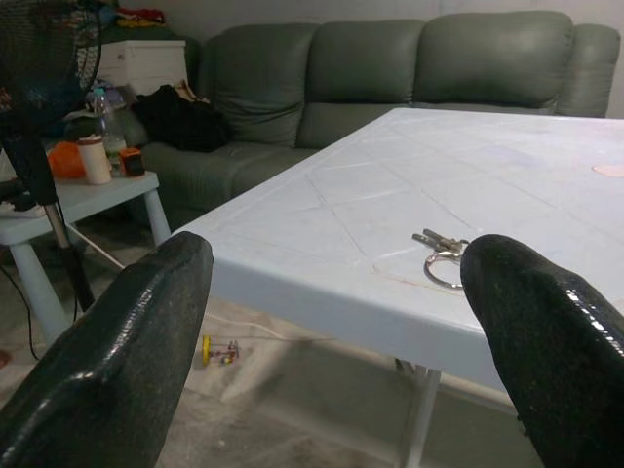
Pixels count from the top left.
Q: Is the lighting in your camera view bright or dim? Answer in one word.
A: Dim
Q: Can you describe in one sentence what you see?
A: My two dark gripper fingers are in front of a white table with keys on a ring, with a green sofa behind it and a small side table and a fan on the left.
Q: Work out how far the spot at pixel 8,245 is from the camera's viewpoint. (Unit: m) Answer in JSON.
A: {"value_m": 0.970}
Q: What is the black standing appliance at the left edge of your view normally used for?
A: Blowing air to cool people
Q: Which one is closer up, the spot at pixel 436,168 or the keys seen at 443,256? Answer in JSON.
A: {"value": "keys seen at 443,256"}
